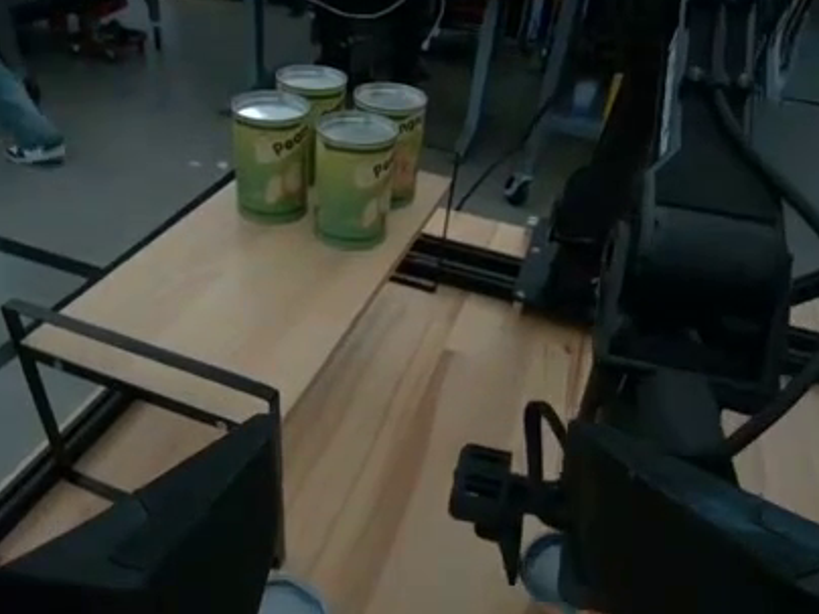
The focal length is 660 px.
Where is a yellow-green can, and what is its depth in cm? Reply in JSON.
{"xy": [317, 82], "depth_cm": 61.0}
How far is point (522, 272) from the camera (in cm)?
79.1
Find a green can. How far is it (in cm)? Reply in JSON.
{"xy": [357, 132], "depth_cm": 53.0}
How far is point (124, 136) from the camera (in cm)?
308.3
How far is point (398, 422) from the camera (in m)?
0.624
